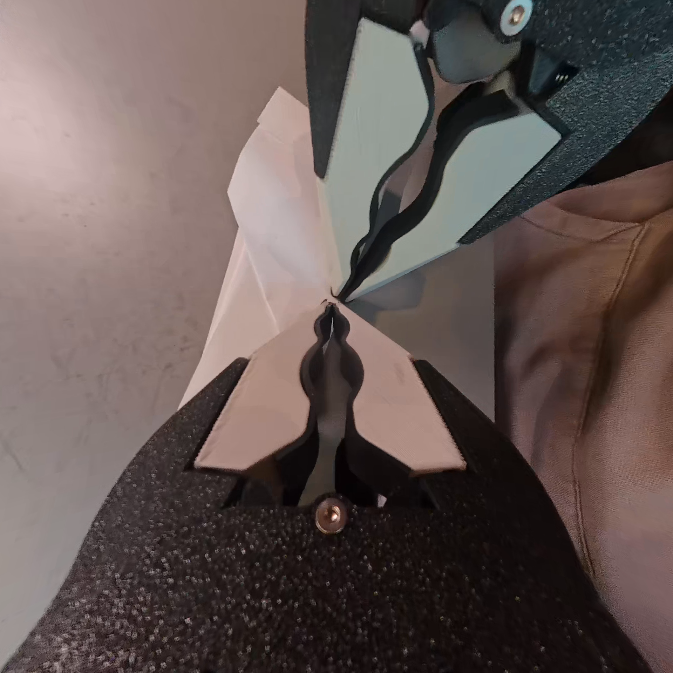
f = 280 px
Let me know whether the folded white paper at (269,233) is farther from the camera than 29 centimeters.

No

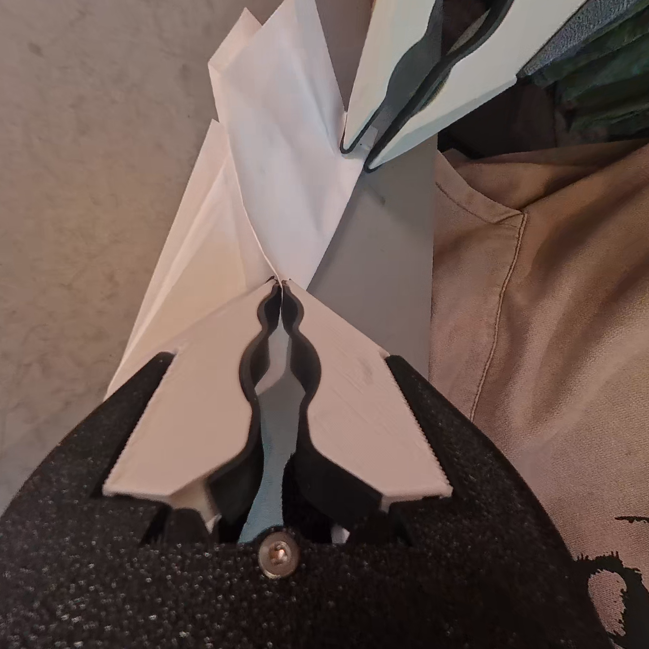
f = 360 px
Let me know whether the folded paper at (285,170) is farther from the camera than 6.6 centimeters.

Yes

